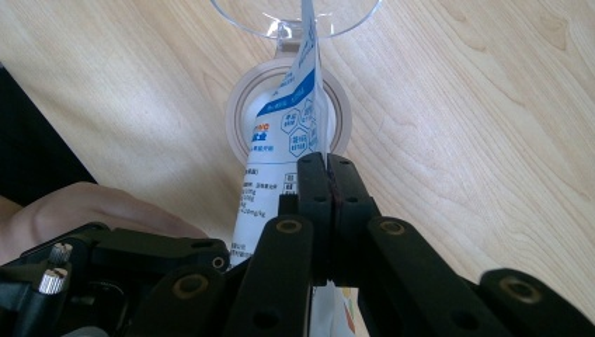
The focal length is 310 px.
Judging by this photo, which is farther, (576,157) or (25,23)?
(576,157)

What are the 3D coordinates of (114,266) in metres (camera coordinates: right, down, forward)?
(-0.060, 0.032, 0.100)

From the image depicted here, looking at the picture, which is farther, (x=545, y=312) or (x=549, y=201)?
(x=549, y=201)

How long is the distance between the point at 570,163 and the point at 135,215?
0.377 m

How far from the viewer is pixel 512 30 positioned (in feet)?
0.927

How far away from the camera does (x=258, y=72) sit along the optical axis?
18.6 cm

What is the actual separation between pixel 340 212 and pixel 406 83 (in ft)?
0.779

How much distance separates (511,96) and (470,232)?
0.442 ft

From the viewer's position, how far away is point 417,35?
28.0cm

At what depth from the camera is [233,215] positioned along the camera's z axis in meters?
0.285

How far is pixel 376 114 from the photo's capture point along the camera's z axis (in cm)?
28.3

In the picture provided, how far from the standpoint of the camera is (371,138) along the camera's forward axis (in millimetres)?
284

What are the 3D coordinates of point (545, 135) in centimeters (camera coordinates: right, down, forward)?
(23.7, -3.1, 29.0)

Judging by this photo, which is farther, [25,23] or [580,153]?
[580,153]

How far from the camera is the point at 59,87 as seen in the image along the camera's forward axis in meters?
0.272

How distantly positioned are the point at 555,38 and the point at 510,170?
0.130 meters

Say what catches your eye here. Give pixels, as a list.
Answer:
- glass (293, 14)
- pouch (288, 134)

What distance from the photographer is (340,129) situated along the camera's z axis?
192mm
